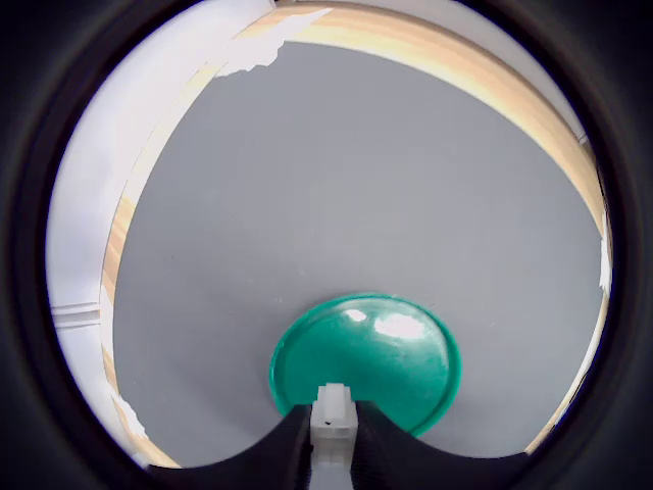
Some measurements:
Going straight from the lid located at 364,357 to the surface at 432,130 covers 4.4 inches.
Going straight from the surface at 292,339 to the surface at 468,278 covers 3.2 inches.
Going straight from the surface at 515,221 to the surface at 266,371 covers 5.6 inches.
Going straight from the surface at 155,175 to the surface at 267,359 covers 5.2 inches.
The lid located at 364,357 is at a depth of 4.5 inches.
The range offset of the surface at 155,175 beyond the surface at 515,221 is 1.2 inches.
The distance from the camera to the surface at 468,278 comes out to 4.5 inches.
